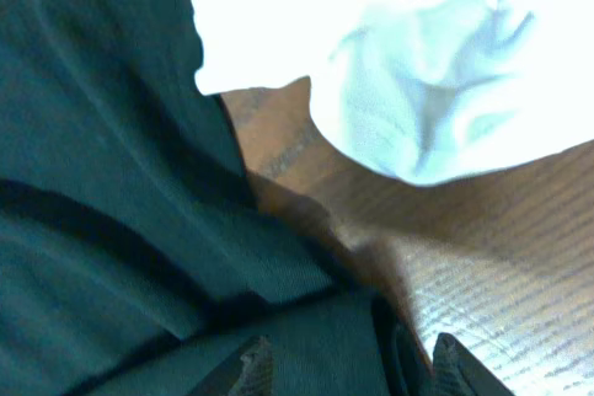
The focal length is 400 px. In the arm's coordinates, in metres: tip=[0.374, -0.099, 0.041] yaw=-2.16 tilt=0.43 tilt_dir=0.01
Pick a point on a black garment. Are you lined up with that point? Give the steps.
Black garment: at (142, 287)
Spot straight below the gripper: (387, 309)
Offset right in the image ≈ -0.105 m
Offset up in the image ≈ 0.000 m
Image right, in the arm's axes = (cos(yaw), sin(yaw)) = (cos(-2.16), sin(-2.16)) = (-0.556, -0.831)
Image up, in the arm's axes = (-sin(yaw), cos(yaw)) = (0.831, -0.556)
Move = offset right × image right + offset up × image up = -0.105 × (-0.556, -0.831) + 0.000 × (0.831, -0.556) = (0.058, 0.087) m
Goal = tip + move = (0.374, -0.099) + (0.058, 0.087) = (0.432, -0.012) m
Distance to move = √(0.058² + 0.087²) = 0.105 m
Lined up (within 0.02 m)? 0.105 ≥ 0.02, so no
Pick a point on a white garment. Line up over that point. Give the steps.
White garment: at (467, 85)
Spot straight below the gripper: (387, 309)
Offset right in the image ≈ 0.025 m
Offset up in the image ≈ 0.074 m
Image right, in the arm's axes = (cos(yaw), sin(yaw)) = (cos(-2.16), sin(-2.16)) = (-0.556, -0.831)
Image up, in the arm's axes = (-sin(yaw), cos(yaw)) = (0.831, -0.556)
Move = offset right × image right + offset up × image up = 0.025 × (-0.556, -0.831) + 0.074 × (0.831, -0.556) = (0.048, -0.062) m
Goal = tip + move = (0.374, -0.099) + (0.048, -0.062) = (0.422, -0.161) m
Distance to move = √(0.048² + (-0.062)²) = 0.078 m
Lined up already (within 0.02 m)? 0.078 ≥ 0.02, so no
